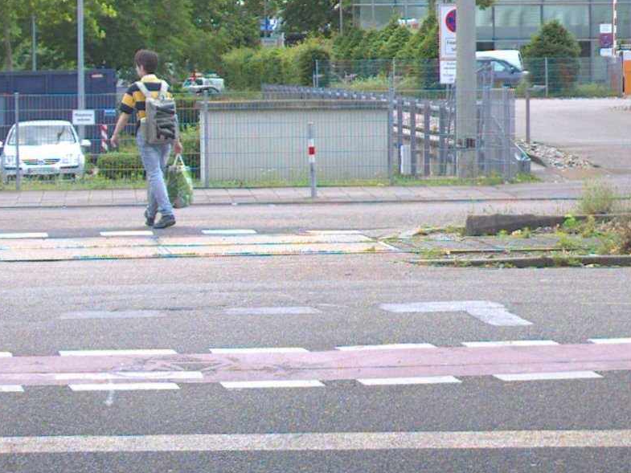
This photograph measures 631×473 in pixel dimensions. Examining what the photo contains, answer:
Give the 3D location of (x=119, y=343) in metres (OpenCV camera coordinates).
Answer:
(-1.09, 0.59, 15.51)

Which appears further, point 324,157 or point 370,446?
point 324,157

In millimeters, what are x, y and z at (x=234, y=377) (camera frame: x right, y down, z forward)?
(-404, 703, 13862)

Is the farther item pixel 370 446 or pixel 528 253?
pixel 528 253

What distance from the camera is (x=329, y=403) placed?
12823mm

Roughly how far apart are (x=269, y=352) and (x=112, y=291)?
4490 mm

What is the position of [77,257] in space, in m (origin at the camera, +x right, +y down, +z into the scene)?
(-2.04, 0.17, 23.79)

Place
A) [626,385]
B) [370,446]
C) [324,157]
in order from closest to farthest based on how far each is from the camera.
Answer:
[370,446] < [626,385] < [324,157]

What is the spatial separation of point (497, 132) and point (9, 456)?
1105 inches

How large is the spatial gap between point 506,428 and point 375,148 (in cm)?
3080

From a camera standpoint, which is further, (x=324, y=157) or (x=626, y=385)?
(x=324, y=157)

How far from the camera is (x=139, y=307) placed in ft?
58.6

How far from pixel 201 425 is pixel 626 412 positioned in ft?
6.33

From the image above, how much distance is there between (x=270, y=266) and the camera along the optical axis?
22077mm

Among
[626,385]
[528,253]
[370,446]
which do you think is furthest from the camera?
[528,253]

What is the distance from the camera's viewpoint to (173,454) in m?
11.1

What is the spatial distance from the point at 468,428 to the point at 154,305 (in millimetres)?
6118

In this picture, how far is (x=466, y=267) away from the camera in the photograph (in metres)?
21.6

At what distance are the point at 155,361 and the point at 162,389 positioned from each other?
99 centimetres

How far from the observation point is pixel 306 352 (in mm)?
15026

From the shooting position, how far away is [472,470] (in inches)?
421

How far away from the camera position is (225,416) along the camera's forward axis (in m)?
12.3

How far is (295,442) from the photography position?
11.5 m
